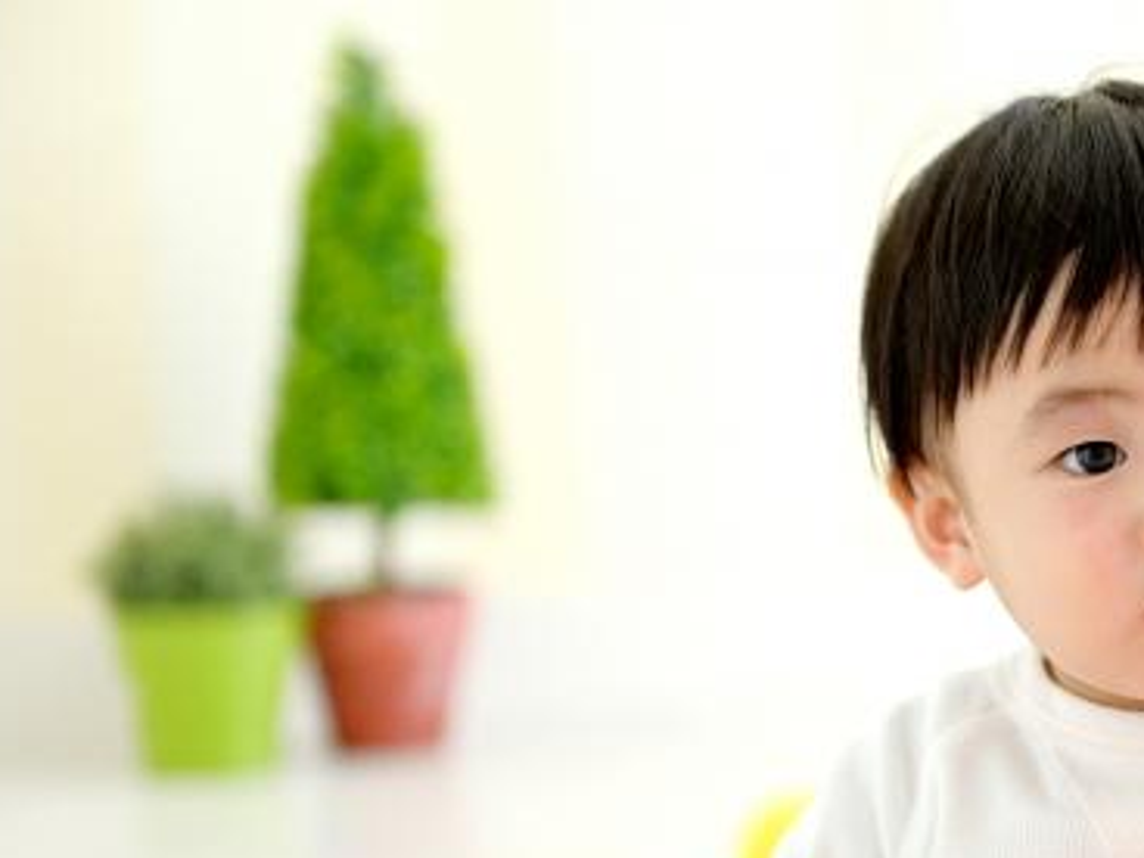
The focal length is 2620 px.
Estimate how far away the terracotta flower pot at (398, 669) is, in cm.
389.1
